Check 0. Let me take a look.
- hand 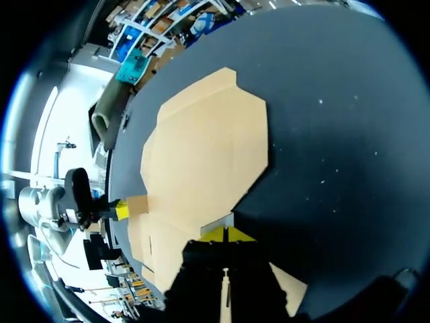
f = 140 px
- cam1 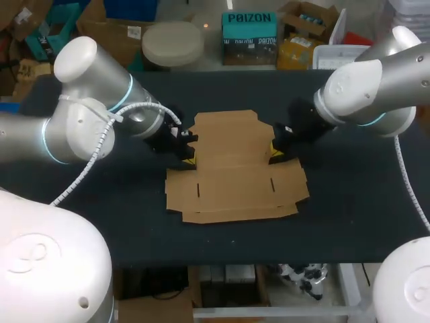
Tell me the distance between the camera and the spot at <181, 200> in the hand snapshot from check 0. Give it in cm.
17.8 cm

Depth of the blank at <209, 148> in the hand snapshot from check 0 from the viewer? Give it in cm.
15.7 cm

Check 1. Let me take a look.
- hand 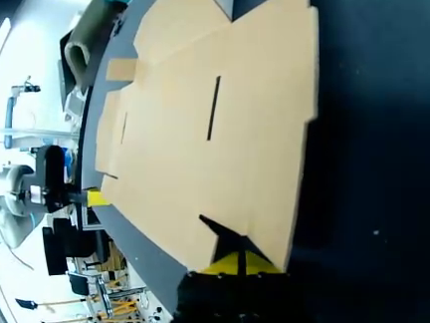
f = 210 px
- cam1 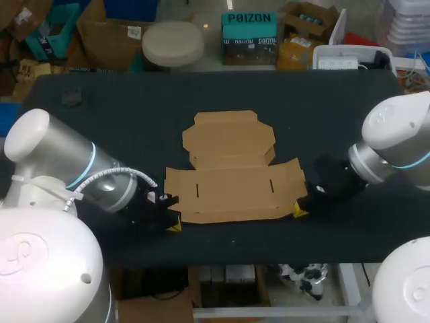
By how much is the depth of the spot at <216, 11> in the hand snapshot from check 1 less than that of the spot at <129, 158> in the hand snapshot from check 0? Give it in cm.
21.0 cm

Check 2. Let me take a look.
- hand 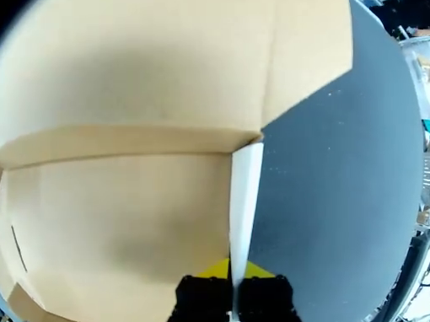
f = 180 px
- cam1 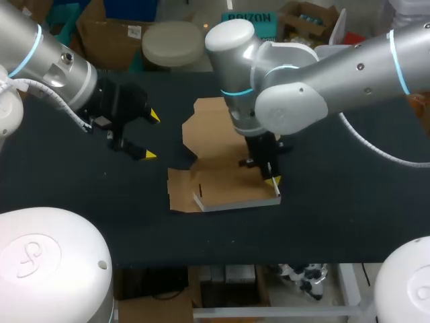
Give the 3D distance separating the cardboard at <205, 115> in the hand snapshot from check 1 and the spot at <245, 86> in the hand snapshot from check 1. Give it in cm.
3.6 cm

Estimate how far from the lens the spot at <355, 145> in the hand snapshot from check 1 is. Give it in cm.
6.8 cm

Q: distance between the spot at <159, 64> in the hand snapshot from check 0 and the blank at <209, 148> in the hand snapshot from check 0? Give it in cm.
181.3 cm

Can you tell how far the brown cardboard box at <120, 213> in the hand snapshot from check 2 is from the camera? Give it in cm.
9.4 cm

